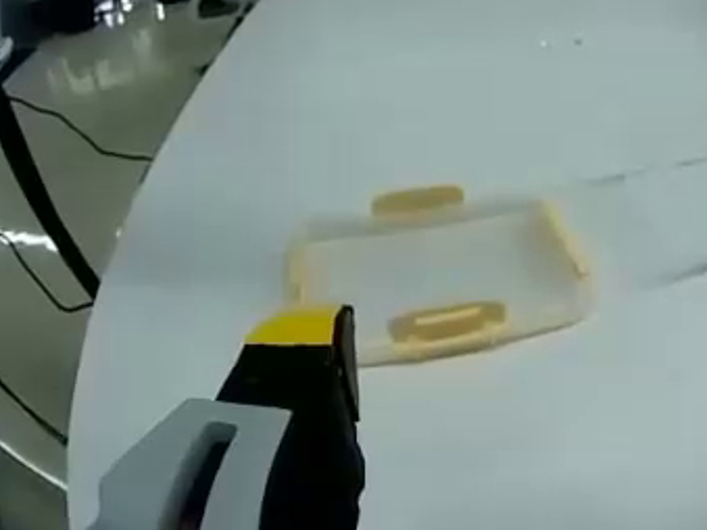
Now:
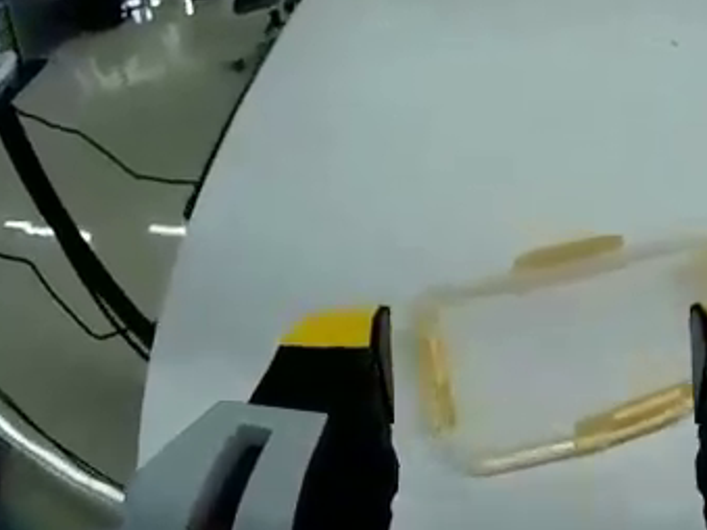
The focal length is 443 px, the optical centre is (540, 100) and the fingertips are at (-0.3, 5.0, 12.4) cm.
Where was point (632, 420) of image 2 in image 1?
[439, 332]
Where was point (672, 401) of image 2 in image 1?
[473, 320]
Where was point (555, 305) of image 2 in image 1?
[403, 245]
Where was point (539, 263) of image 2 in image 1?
[391, 209]
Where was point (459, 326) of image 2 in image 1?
[321, 256]
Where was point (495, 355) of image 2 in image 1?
[345, 279]
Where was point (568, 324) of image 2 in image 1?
[410, 260]
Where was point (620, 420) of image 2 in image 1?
[424, 328]
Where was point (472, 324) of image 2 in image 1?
[332, 255]
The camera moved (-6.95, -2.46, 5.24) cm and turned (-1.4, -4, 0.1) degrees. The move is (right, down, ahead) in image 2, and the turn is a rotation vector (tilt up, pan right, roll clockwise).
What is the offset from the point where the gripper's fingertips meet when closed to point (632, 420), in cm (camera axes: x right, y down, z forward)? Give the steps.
In image 1: (439, 332)
Lens distortion: too large to triangulate
Depth ≈ 14.8 cm
Right of the camera ≈ 3.9 cm
Down from the camera ≈ 13.5 cm
Offset = (right, down, depth) − fingertips = (3.9, 13.5, 14.8) − (-0.3, 5.0, 12.4) = (4.2, 8.5, 2.4) cm
If I closed now, would that point be between the fingertips? no
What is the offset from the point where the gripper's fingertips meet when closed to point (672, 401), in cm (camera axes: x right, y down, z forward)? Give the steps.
In image 1: (473, 320)
Lens distortion: too large to triangulate
Depth ≈ 15.2 cm
Right of the camera ≈ 5.7 cm
Down from the camera ≈ 13.0 cm
Offset = (right, down, depth) − fingertips = (5.7, 13.0, 15.2) − (-0.3, 5.0, 12.4) = (6.0, 8.0, 2.8) cm
If I closed now, would that point be between the fingertips? no
